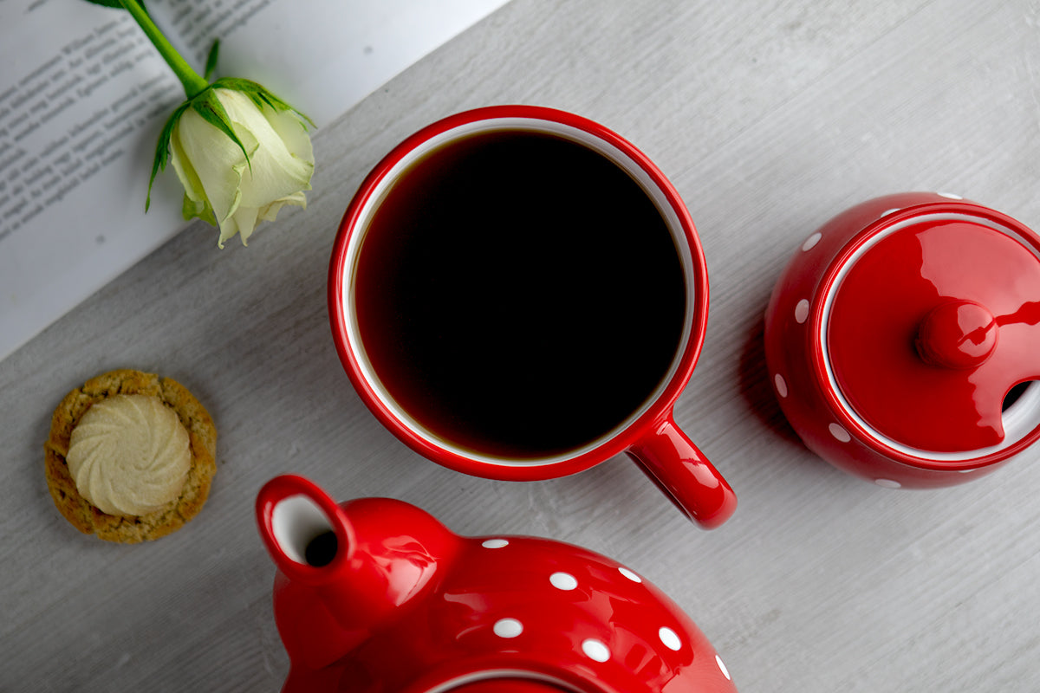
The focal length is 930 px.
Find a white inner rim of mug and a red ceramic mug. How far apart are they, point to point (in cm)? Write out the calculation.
White inner rim of mug: pixel (521, 126), depth ~ 22.9 cm
Red ceramic mug: pixel (525, 302), depth ~ 24.4 cm
Offset in the image plane ~ 4.3 cm
Depth offset = 24.4 - 22.9 = 1.5 cm
Distance = sqrt(offset in the image plane**2 + depth offset**2) = sqrt(4.3**2 + 1.5**2) = 4.6 cm
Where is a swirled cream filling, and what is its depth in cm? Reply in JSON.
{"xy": [129, 455], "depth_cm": 26.3}
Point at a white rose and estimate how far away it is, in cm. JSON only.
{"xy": [235, 171], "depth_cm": 24.4}
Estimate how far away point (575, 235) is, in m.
0.243
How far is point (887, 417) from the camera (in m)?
0.226
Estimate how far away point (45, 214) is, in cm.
26.8
